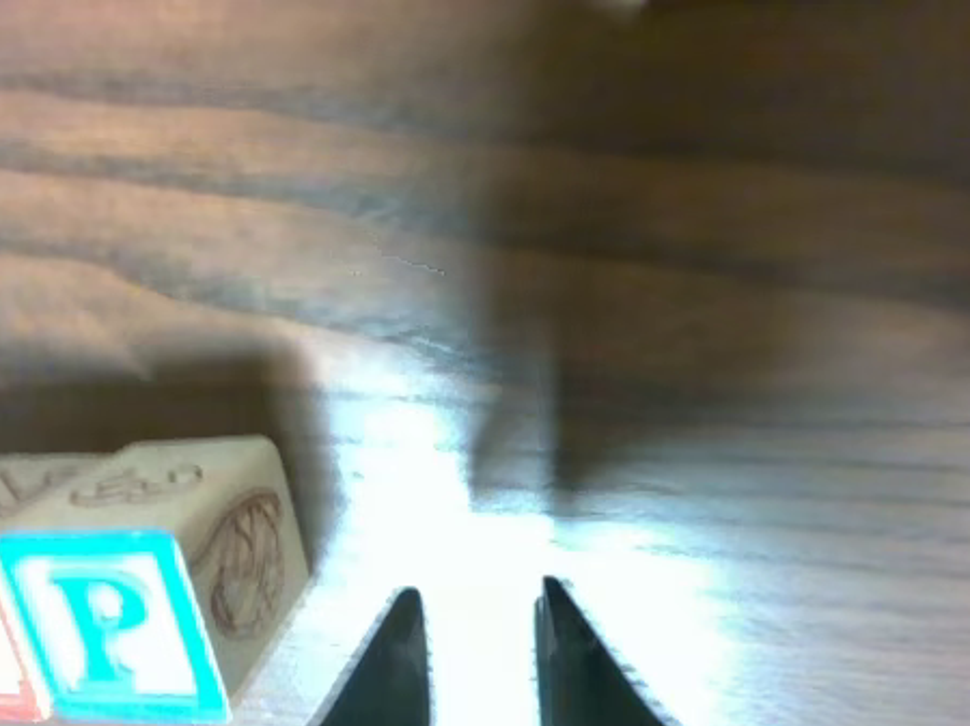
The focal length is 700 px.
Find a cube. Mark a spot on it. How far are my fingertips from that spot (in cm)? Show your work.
Where the fingertips would meet: at (459, 641), depth: about 9.5 cm
Cube: at (162, 582), depth: about 9.2 cm
Ahead = object depth - fingertip depth = 9.2 - 9.5 = -0.3 cm
Right of the fingertips: about -3.9 cm
Down from the fingertips: about -0.9 cm
Distance = sqrt(ahead^2 + right^2 + down^2) = sqrt((-0.3)^2 + (-3.9)^2 + (-0.9)^2) = 4.0 cm
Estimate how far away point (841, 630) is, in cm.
10.8
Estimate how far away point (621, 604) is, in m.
0.114
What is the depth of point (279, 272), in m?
0.106
